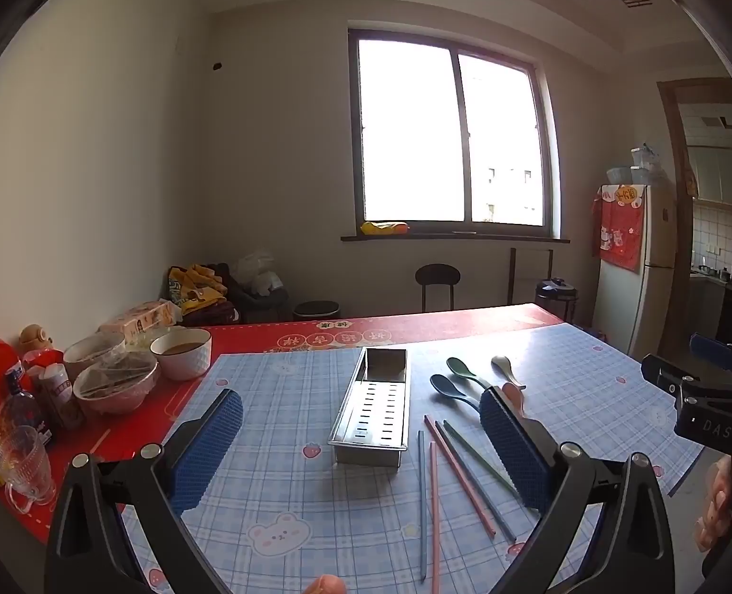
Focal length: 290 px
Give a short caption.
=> Utensils and a metal tray on a table
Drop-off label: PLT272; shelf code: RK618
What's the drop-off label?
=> PLT272
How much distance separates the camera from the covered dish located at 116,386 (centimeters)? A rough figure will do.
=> 36 cm
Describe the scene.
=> A table with a red cover and a blue checked cloth holds a metal tray, several spoons and some colored chopsticks. Bowls, a glass pitcher and other items sit on the left side, and black gripper parts show in the foreground. Behind the table are a bright window, a dark chair and a white fridge.
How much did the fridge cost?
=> Can't tell from the photo.
